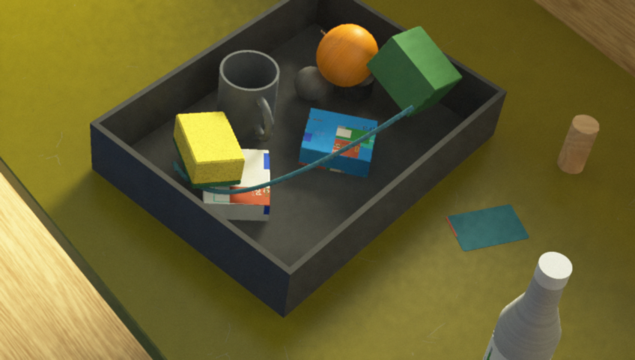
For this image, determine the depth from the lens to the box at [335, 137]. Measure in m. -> 1.40
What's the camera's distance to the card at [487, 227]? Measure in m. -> 1.37
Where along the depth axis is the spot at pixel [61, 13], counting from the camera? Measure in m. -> 1.54
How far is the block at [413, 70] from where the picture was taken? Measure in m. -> 1.38
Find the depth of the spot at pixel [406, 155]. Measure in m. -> 1.43
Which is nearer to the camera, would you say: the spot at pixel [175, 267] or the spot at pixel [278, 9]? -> spot at pixel [175, 267]
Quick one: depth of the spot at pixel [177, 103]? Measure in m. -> 1.42
